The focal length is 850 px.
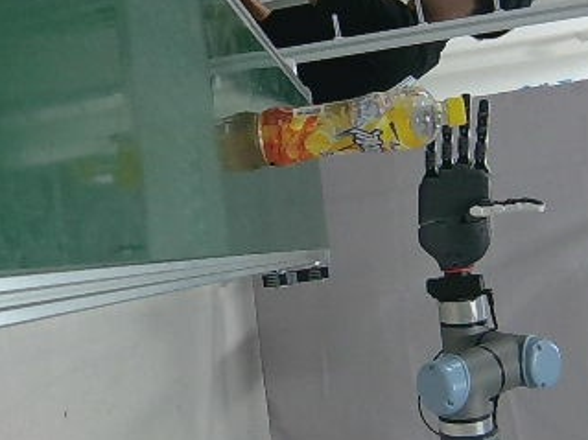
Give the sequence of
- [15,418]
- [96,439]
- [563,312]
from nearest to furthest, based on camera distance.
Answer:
[15,418] → [96,439] → [563,312]

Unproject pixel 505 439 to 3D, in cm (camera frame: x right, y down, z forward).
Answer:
(40.8, 42.4, 168.9)

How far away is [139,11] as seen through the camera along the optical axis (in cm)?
52.7

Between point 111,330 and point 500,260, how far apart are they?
952mm

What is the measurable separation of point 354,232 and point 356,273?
0.269 feet

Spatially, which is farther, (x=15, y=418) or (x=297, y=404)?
(x=297, y=404)

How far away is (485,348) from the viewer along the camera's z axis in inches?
50.15

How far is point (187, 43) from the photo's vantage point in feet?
2.134

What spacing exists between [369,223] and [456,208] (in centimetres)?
40.9

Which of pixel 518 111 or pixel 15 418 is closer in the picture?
pixel 15 418

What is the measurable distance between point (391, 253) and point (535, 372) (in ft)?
1.673

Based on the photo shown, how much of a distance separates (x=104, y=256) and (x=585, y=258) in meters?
1.409

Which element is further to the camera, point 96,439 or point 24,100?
point 96,439

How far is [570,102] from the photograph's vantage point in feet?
5.514

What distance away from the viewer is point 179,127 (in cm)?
59.7

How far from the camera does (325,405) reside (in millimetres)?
1748

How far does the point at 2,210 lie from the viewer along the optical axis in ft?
1.026

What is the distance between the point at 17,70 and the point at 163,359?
83.2 centimetres

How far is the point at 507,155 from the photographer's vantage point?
1.695 metres

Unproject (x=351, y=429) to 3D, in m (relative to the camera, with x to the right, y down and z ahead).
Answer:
(0.114, 0.423, 1.739)

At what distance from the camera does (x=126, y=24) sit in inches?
19.56

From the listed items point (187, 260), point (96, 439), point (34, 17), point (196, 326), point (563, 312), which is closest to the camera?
point (34, 17)

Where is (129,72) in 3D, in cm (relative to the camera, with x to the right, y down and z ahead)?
(-9.7, -8.7, 49.4)
